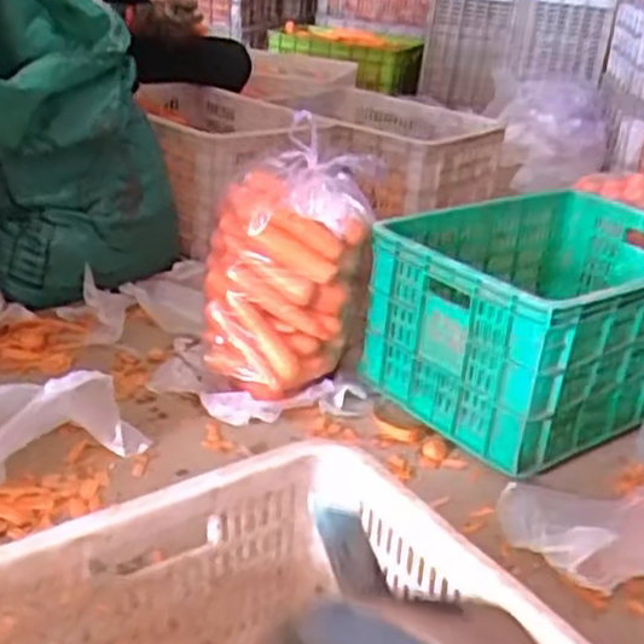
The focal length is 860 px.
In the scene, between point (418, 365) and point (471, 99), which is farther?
point (471, 99)

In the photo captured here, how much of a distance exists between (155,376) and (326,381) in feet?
0.894

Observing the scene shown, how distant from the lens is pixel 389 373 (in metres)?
1.290

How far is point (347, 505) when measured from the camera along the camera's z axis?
0.702 meters

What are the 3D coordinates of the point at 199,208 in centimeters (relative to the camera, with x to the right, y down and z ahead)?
(-23.9, -22.3, 168.2)

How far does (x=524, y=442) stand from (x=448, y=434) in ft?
0.418

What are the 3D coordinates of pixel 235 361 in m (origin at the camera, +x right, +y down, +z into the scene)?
(-0.126, 0.057, 1.241)

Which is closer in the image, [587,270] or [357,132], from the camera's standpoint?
[587,270]

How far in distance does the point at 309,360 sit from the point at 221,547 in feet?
1.923

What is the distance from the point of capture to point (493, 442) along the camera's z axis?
3.776 feet

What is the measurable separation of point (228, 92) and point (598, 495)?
4.482 feet

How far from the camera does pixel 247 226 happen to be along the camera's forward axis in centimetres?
123.4

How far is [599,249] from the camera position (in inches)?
59.46

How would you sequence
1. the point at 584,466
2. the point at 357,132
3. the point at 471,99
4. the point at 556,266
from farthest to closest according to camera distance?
the point at 471,99 > the point at 357,132 > the point at 556,266 > the point at 584,466

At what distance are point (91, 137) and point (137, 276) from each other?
281mm

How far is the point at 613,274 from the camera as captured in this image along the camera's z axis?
1509 mm

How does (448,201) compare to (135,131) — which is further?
(448,201)

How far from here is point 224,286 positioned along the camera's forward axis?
4.053ft

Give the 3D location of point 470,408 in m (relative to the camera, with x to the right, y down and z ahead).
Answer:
(0.202, 0.119, 1.178)

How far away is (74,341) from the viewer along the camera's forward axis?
1.415 m

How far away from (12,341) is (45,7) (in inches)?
24.09

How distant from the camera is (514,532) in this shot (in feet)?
3.406

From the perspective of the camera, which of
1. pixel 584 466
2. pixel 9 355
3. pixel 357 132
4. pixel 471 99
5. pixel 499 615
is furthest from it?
pixel 471 99
